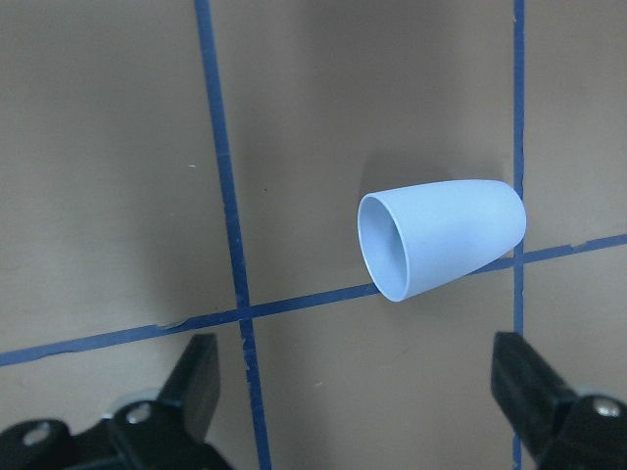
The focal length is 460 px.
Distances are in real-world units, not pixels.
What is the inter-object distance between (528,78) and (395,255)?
18.3cm

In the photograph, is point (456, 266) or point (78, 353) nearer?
point (456, 266)

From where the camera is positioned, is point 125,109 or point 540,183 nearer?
point 125,109

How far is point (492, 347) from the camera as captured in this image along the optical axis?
0.42m

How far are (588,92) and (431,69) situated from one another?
147 millimetres

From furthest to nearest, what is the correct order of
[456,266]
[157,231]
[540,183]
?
[540,183] → [157,231] → [456,266]

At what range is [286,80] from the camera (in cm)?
32.6

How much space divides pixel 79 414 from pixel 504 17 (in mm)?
441

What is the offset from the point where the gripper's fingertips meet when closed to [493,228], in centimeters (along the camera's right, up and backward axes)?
(10.5, 4.2, -15.2)

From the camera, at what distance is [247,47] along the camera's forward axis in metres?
0.32

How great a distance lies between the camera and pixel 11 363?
31.8 cm

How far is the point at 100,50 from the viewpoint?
0.967 feet

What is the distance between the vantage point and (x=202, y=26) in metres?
0.31

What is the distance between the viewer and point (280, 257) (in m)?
0.35

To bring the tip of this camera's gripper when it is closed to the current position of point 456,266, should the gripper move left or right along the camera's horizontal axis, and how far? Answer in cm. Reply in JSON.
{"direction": "right", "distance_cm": 7.8}

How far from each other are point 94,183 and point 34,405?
0.549 feet

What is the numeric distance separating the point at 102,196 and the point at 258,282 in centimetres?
12.5

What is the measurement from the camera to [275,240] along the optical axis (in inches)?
13.68

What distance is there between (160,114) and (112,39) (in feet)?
0.18

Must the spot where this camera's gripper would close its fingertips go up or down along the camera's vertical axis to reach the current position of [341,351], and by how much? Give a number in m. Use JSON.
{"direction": "down", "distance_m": 0.059}

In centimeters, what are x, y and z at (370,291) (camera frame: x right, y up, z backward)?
(4.0, -4.7, -37.5)

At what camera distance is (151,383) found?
0.35 metres

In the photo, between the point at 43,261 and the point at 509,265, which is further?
the point at 509,265

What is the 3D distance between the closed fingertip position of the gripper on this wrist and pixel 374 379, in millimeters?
251

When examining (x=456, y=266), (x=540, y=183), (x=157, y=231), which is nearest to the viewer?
(x=456, y=266)

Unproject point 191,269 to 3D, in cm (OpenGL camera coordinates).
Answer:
(-9.5, -2.7, -33.6)

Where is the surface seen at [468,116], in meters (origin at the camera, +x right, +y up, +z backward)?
(0.117, 0.094, -0.365)
